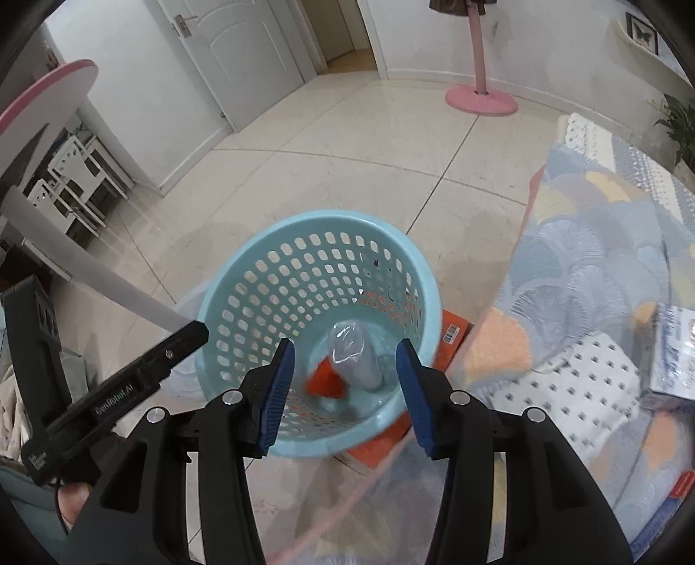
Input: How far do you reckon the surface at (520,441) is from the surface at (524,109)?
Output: Around 142.3 centimetres, point to point.
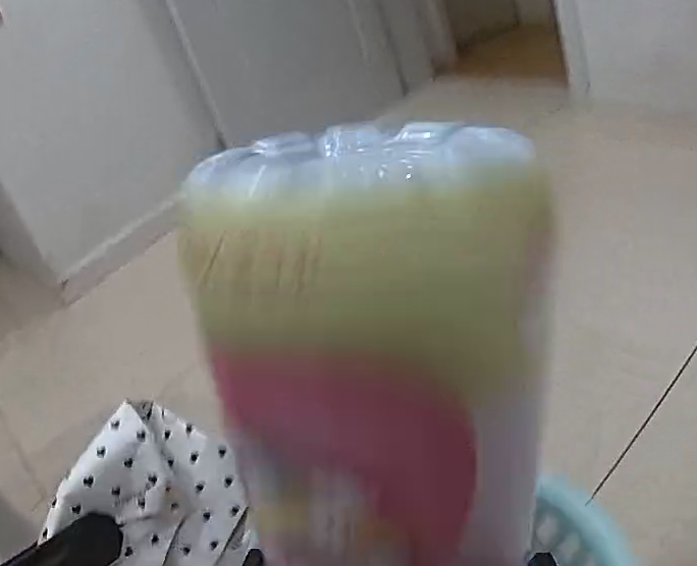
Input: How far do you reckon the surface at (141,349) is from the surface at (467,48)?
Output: Around 212.2 centimetres, point to point.
